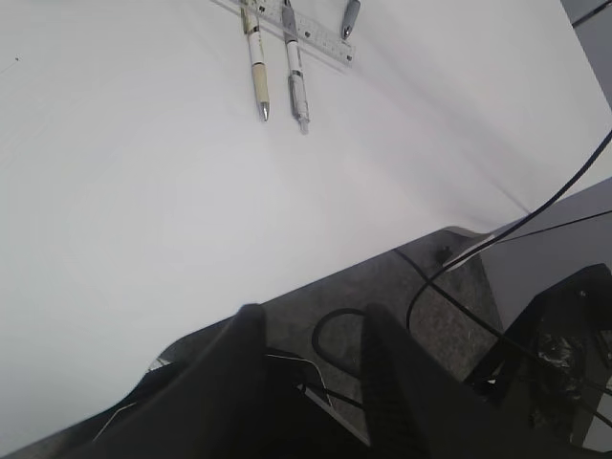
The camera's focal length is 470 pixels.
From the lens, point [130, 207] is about 0.35 m away.
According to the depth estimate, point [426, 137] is 0.53 m from the camera.
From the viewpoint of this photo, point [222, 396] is 0.08 m away.
